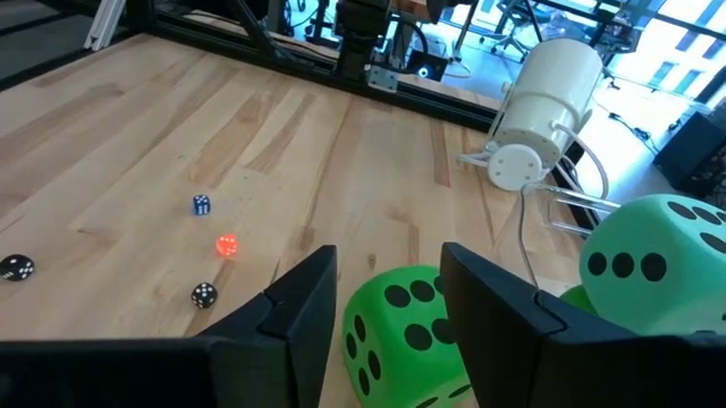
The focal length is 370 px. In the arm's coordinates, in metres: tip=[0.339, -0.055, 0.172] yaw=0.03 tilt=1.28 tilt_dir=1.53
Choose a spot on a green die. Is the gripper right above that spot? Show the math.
Green die: at (404, 363)
Going straight down, the gripper lands: below the image
Offset right in the image: about 0.039 m
Offset up in the image: about 0.034 m
Image right, in the arm's axes = (cos(yaw), sin(yaw)) = (cos(0.03), sin(0.03)) = (1.000, 0.030)
Image up, in the arm's axes = (-sin(yaw), cos(yaw)) = (-0.030, 1.000)
Move = offset right * image right + offset up * image up = 0.039 * (1.000, 0.030) + 0.034 * (-0.030, 1.000) = (0.038, 0.035) m
New position = tip + move = (0.339, -0.055) + (0.038, 0.035) = (0.377, -0.020) m
Length of the move = sqrt(0.038^2 + 0.035^2) = 0.052 m
Lined up (within 0.02 m)? 0.052 >= 0.02, so no
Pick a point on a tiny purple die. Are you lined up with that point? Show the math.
Tiny purple die: at (200, 203)
Going straight down, the gripper lands: below the image
Offset right in the image: about -0.128 m
Offset up in the image: about 0.200 m
Image right, in the arm's axes = (cos(yaw), sin(yaw)) = (cos(0.03), sin(0.03)) = (1.000, 0.030)
Image up, in the arm's axes = (-sin(yaw), cos(yaw)) = (-0.030, 1.000)
Move = offset right * image right + offset up * image up = -0.128 * (1.000, 0.030) + 0.200 * (-0.030, 1.000) = (-0.134, 0.196) m
New position = tip + move = (0.339, -0.055) + (-0.134, 0.196) = (0.205, 0.141) m
Length of the move = sqrt((-0.134)^2 + 0.196^2) = 0.237 m
Lined up (within 0.02 m)? 0.237 >= 0.02, so no
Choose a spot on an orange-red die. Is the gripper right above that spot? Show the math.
Orange-red die: at (228, 239)
Going straight down, the gripper lands: below the image
Offset right in the image: about -0.091 m
Offset up in the image: about 0.160 m
Image right, in the arm's axes = (cos(yaw), sin(yaw)) = (cos(0.03), sin(0.03)) = (1.000, 0.030)
Image up, in the arm's axes = (-sin(yaw), cos(yaw)) = (-0.030, 1.000)
Move = offset right * image right + offset up * image up = -0.091 * (1.000, 0.030) + 0.160 * (-0.030, 1.000) = (-0.096, 0.157) m
New position = tip + move = (0.339, -0.055) + (-0.096, 0.157) = (0.243, 0.102) m
Length of the move = sqrt((-0.096)^2 + 0.157^2) = 0.184 m
Lined up (within 0.02 m)? 0.184 >= 0.02, so no
